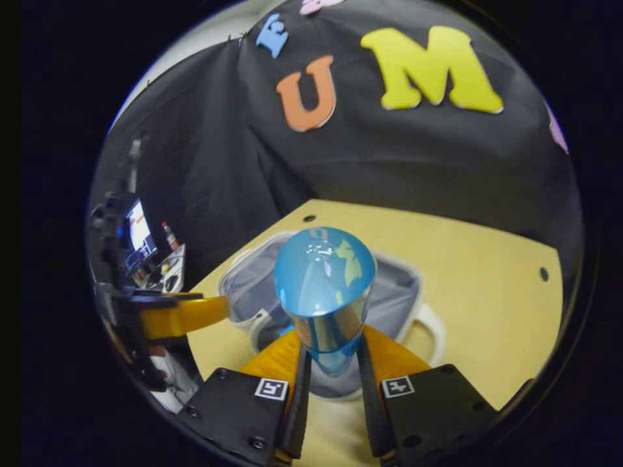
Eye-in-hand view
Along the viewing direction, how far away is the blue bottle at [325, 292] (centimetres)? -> 6.7 cm
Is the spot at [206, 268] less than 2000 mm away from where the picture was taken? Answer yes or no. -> yes
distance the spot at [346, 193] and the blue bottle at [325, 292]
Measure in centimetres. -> 76.8 cm
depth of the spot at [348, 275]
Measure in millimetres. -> 70 mm
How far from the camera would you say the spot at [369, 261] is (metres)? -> 0.077 m
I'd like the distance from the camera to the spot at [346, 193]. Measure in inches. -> 31.4 in
